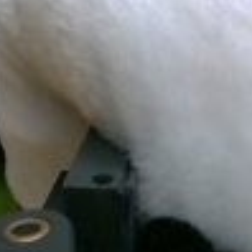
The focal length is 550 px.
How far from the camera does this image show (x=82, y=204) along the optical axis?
0.253 ft

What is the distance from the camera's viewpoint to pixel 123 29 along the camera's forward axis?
8.0cm

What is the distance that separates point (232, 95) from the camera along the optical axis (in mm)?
77

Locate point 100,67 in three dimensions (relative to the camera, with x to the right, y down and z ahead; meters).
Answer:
(-0.003, -0.009, 0.082)

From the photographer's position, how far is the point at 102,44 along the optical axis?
0.265 ft

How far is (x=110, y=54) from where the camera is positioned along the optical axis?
0.081 meters

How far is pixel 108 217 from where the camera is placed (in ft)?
0.252

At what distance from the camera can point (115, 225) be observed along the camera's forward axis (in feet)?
0.252

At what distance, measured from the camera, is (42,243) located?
70 millimetres

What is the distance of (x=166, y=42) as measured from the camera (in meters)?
0.078
